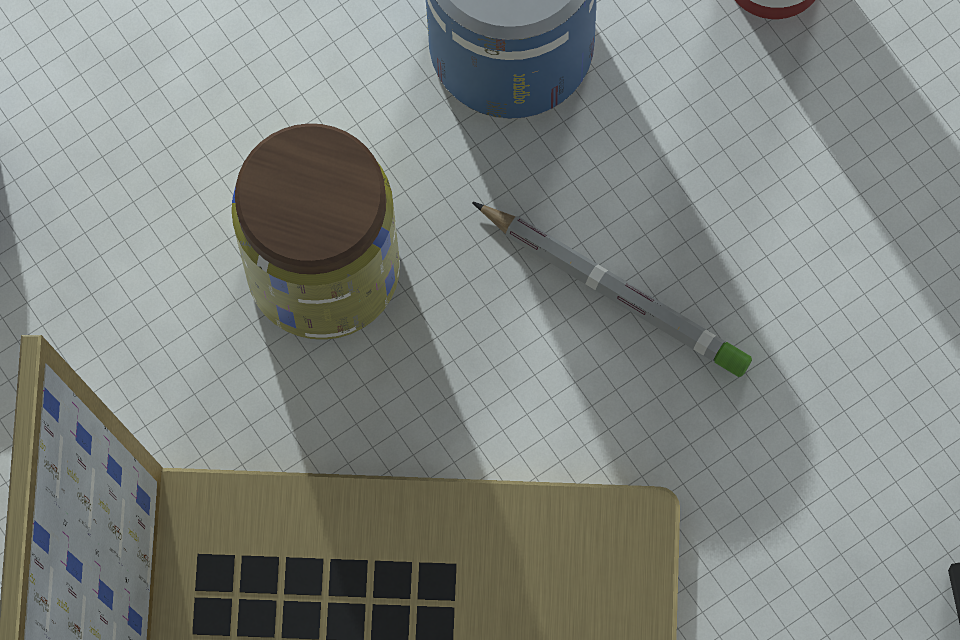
the spot at <66, 252> camera range:
1.68 m
the pencil near <619, 291> distance from lens:
1.66 m
viewer distance to the jar near <316, 231>:
1.56 m
depth at the spot at <377, 380>:
1.66 m
measured distance the jar near <316, 231> to the spot at <377, 380>:
0.12 m
